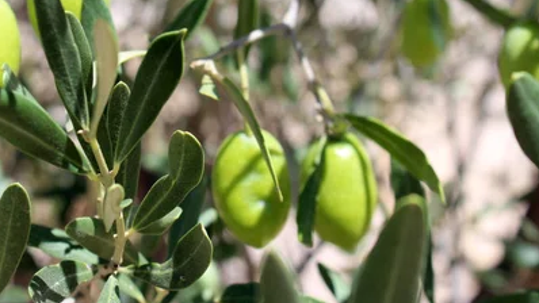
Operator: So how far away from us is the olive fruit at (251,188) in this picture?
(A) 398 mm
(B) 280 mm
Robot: (B)
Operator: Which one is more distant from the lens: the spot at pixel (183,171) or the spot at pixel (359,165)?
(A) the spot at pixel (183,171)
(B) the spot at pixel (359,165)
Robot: (B)
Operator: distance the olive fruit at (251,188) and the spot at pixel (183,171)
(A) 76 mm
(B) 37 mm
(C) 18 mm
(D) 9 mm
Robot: (B)
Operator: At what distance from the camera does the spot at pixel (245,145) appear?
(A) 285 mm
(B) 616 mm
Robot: (A)
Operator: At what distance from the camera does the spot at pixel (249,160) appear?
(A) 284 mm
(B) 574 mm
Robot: (A)
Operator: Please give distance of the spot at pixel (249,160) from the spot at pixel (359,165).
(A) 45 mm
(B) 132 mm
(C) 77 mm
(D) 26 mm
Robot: (D)
